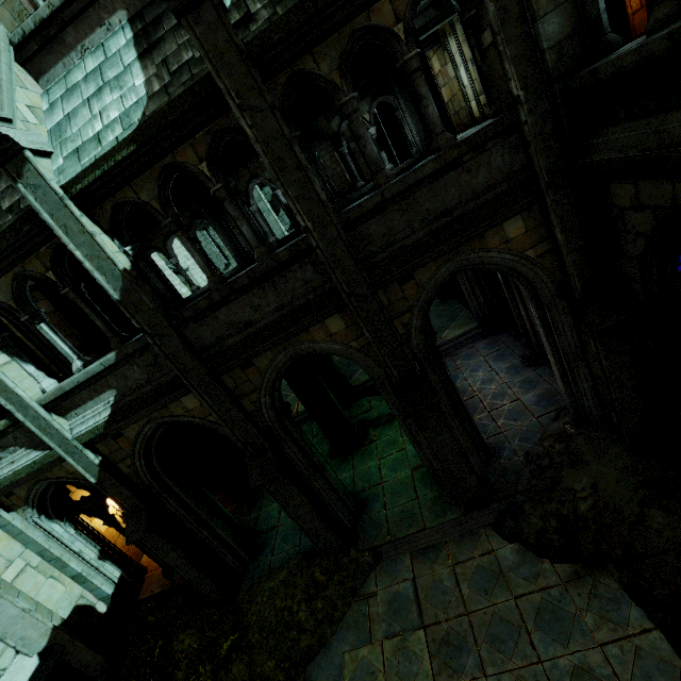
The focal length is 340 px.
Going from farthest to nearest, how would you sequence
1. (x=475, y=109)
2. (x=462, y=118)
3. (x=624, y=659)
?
(x=462, y=118)
(x=475, y=109)
(x=624, y=659)

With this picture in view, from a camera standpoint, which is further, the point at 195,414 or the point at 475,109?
the point at 475,109

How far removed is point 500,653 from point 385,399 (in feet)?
13.7

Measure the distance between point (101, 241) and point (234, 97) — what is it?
2.83 m

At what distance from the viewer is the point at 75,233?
504cm

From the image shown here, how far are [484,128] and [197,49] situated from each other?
12.4 feet

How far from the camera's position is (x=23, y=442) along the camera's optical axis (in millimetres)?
6879

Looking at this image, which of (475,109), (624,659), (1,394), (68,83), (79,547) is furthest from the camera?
(475,109)

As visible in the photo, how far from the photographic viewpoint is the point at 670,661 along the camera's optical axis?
423cm

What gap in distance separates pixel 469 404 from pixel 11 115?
10444 mm

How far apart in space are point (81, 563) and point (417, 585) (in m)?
8.10

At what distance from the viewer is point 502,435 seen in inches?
314

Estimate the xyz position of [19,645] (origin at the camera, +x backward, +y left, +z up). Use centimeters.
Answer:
(-703, 662, -629)

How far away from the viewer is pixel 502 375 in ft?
31.8

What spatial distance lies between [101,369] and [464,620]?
297 inches

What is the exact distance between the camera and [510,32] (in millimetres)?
4125

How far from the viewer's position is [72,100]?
5.15m

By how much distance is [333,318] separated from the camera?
5.86m

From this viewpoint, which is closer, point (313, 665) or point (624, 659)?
point (624, 659)

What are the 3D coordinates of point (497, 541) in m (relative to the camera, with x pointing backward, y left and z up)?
(-6.39, -2.94, -3.76)

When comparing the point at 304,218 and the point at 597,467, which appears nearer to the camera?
the point at 304,218

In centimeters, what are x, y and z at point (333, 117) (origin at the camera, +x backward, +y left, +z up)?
(-955, 19, 625)

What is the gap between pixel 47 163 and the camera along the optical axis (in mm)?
4926
